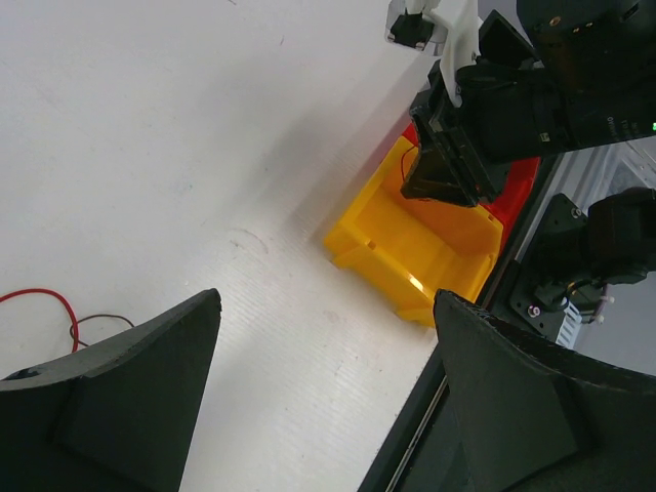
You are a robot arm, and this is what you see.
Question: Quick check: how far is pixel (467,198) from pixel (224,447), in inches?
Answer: That's roughly 11.4 in.

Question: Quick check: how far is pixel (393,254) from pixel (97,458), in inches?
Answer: That's roughly 15.2 in.

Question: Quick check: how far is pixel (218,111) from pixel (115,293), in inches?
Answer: That's roughly 8.0 in.

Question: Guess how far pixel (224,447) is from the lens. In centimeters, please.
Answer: It's about 34.0 cm away.

